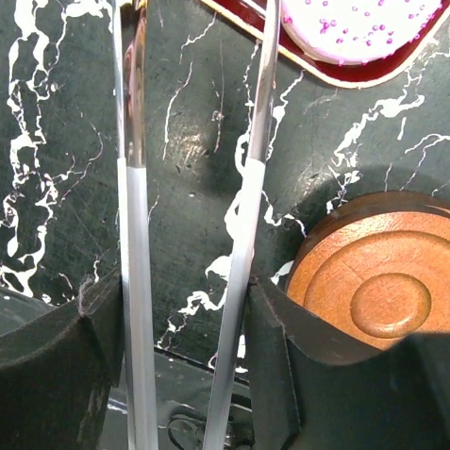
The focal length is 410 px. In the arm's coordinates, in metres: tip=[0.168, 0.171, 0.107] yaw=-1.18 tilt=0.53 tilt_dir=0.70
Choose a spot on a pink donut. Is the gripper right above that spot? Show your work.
Pink donut: at (348, 30)
Going straight down, the gripper lands at: (219, 198)
Gap right in the image ≈ 0.057 m
Gap up in the image ≈ 0.086 m
Image right, in the arm's axes = (cos(yaw), sin(yaw)) = (cos(-1.18), sin(-1.18)) = (0.381, -0.925)
Image up, in the arm's axes = (-sin(yaw), cos(yaw)) = (0.925, 0.381)
Move = gap right × image right + gap up × image up = 0.057 × (0.381, -0.925) + 0.086 × (0.925, 0.381) = (0.101, -0.020) m
Target = tip + move = (0.168, 0.171) + (0.101, -0.020) = (0.269, 0.151) m
Length of the move = √(0.101² + (-0.020)²) = 0.103 m
Lined up (within 0.02 m)? 0.103 ≥ 0.02, so no
